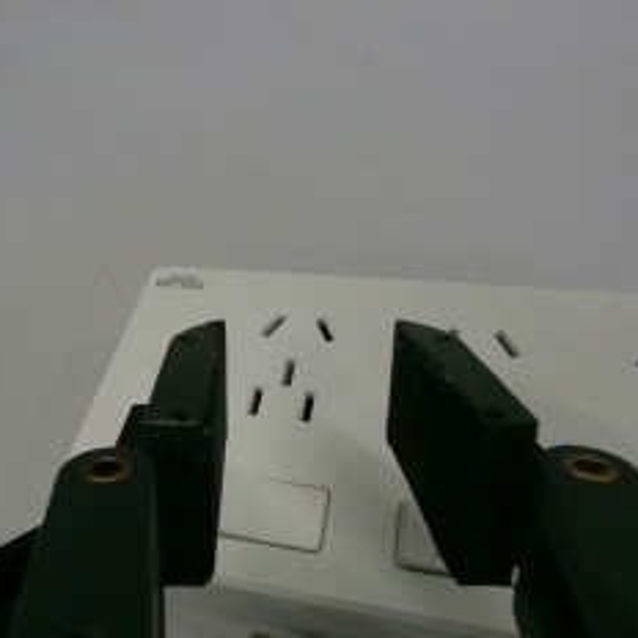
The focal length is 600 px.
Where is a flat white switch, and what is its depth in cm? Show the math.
Location: (273, 518)
Edge pixels: (267, 542), (278, 483)
Size in pixels = sqrt((278 - 267)^2 + (542 - 483)^2) = 60 px
Real size ≈ 1.2 cm
Distance = focal length * real size / size in pixels = 600 * 1.2 / 60 = 12.0 cm
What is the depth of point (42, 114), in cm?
29.9
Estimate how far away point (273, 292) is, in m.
0.17
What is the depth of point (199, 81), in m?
0.29
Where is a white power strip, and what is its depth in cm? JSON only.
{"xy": [567, 383], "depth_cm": 13.4}
